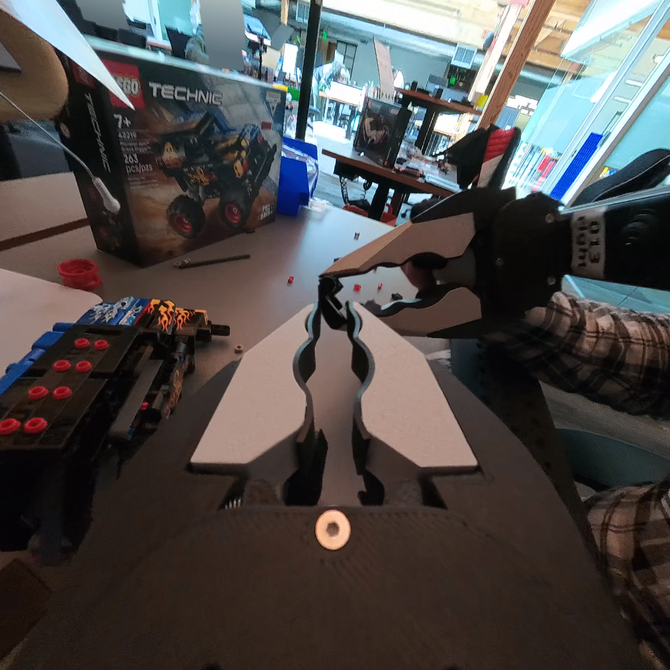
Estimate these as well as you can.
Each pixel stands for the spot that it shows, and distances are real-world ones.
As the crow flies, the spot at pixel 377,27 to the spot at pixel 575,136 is three hundred seventy-one centimetres.
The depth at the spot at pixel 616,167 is two hundred ninety-three centimetres.
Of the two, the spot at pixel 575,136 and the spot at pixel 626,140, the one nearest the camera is the spot at pixel 626,140.
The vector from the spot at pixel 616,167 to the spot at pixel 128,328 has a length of four hundred forty-seven centimetres.
